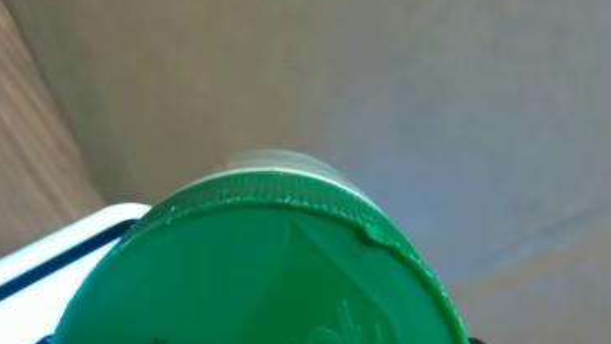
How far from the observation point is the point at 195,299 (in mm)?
75

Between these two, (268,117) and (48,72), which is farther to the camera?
(48,72)

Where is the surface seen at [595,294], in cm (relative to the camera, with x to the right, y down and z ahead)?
(10.3, 4.4, 19.6)

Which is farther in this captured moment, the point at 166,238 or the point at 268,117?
the point at 268,117

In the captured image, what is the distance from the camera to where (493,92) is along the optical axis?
20.3 cm

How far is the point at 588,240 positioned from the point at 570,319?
0.031 metres

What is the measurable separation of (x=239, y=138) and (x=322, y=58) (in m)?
0.062

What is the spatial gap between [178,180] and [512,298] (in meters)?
0.181

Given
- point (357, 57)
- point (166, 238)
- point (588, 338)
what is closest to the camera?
point (166, 238)

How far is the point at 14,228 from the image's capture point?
0.269 m

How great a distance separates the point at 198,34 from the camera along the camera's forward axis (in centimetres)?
27.6

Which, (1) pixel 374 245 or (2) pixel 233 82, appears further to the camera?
(2) pixel 233 82

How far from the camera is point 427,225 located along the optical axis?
0.225 meters

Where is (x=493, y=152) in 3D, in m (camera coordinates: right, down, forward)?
(0.070, -0.008, 0.206)

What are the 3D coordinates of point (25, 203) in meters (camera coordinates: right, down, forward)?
(-0.150, 0.017, 0.280)

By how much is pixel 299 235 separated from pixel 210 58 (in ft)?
0.713

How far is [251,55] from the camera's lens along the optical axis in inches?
10.25

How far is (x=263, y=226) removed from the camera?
0.073m

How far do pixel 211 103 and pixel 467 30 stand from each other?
5.28 inches

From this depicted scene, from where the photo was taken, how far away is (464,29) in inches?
8.05

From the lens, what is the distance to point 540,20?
19.0 centimetres

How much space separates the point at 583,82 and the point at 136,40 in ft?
0.745

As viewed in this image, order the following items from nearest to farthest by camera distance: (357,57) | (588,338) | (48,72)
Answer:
(588,338) < (357,57) < (48,72)
